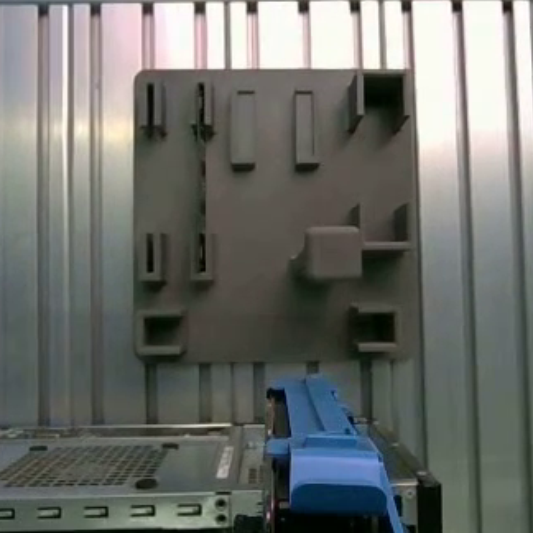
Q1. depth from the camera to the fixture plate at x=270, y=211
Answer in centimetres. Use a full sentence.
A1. The z-distance from the camera to the fixture plate at x=270, y=211 is 47.7 cm.

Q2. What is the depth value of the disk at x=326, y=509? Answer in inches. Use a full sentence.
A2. Along the camera's viewing axis, the disk at x=326, y=509 is 4.6 in out.

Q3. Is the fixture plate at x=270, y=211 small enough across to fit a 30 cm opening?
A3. yes

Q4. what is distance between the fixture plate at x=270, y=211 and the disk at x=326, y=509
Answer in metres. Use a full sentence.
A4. The direct distance between the fixture plate at x=270, y=211 and the disk at x=326, y=509 works out to 0.370 m.

